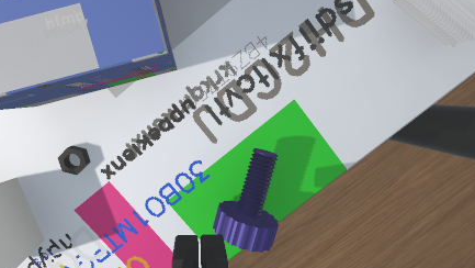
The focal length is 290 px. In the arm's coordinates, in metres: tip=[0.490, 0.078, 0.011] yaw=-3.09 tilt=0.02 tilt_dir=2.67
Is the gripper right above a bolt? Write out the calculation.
Bolt: pixel (248, 216)
Where the gripper would land: (196, 195)
Gap right in the image ≈ 0.031 m
Gap up in the image ≈ -0.006 m
Image right, in the arm's axes = (cos(yaw), sin(yaw)) = (cos(-3.09), sin(-3.09)) = (-0.999, -0.052)
Image up, in the arm's axes = (-sin(yaw), cos(yaw)) = (0.052, -0.999)
Move = gap right * image right + gap up * image up = 0.031 * (-0.999, -0.052) + (-0.006) * (0.052, -0.999) = (-0.031, 0.004) m
Target = tip + move = (0.490, 0.078) + (-0.031, 0.004) = (0.459, 0.082) m
Length of the move = sqrt((-0.031)^2 + 0.004^2) = 0.031 m
Lined up (within 0.02 m)? 0.031 >= 0.02, so no
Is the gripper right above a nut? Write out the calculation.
Nut: pixel (67, 163)
Where the gripper would land: (196, 195)
Gap right in the image ≈ -0.083 m
Gap up in the image ≈ 0.025 m
Image right, in the arm's axes = (cos(yaw), sin(yaw)) = (cos(-3.09), sin(-3.09)) = (-0.999, -0.052)
Image up, in the arm's axes = (-sin(yaw), cos(yaw)) = (0.052, -0.999)
Move = gap right * image right + gap up * image up = -0.083 * (-0.999, -0.052) + 0.025 * (0.052, -0.999) = (0.084, -0.021) m
Target = tip + move = (0.490, 0.078) + (0.084, -0.021) = (0.574, 0.057) m
Length of the move = sqrt(0.084^2 + (-0.021)^2) = 0.087 m
Lined up (within 0.02 m)? 0.087 >= 0.02, so no
